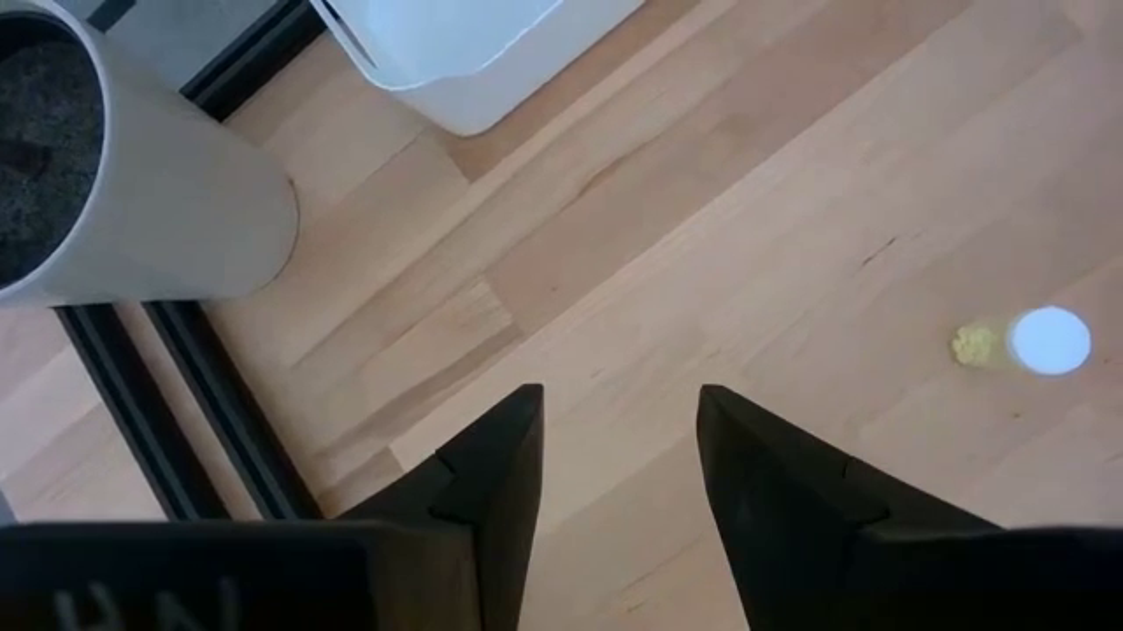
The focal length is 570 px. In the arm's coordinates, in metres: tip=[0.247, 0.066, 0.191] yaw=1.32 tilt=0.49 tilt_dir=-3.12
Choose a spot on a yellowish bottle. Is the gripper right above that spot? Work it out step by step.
Yellowish bottle: at (1039, 342)
Going straight down, the gripper lands at: (641, 402)
Error right in the picture ≈ 0.159 m
Error up in the picture ≈ 0.024 m
Picture right, in the arm's axes = (cos(yaw), sin(yaw)) = (cos(1.32), sin(1.32)) = (0.248, 0.969)
Picture up, in the arm's axes = (-sin(yaw), cos(yaw)) = (-0.969, 0.248)
Move = error right × picture right + error up × picture up = 0.159 × (0.248, 0.969) + 0.024 × (-0.969, 0.248) = (0.016, 0.160) m
New position = tip + move = (0.247, 0.066) + (0.016, 0.160) = (0.263, 0.226) m
Length of the move = √(0.016² + 0.160²) = 0.161 m
Lined up (within 0.02 m)? 0.161 ≥ 0.02, so no
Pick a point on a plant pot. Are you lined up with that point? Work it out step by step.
Plant pot: at (153, 218)
Going straight down, the gripper lands at: (641, 402)
Error right in the picture ≈ -0.210 m
Error up in the picture ≈ 0.083 m
Picture right, in the arm's axes = (cos(yaw), sin(yaw)) = (cos(1.32), sin(1.32)) = (0.248, 0.969)
Picture up, in the arm's axes = (-sin(yaw), cos(yaw)) = (-0.969, 0.248)
Move = error right × picture right + error up × picture up = -0.210 × (0.248, 0.969) + 0.083 × (-0.969, 0.248) = (-0.133, -0.183) m
New position = tip + move = (0.247, 0.066) + (-0.133, -0.183) = (0.114, -0.117) m
Length of the move = √((-0.133)² + (-0.183)²) = 0.226 m
Lined up (within 0.02 m)? 0.226 ≥ 0.02, so no
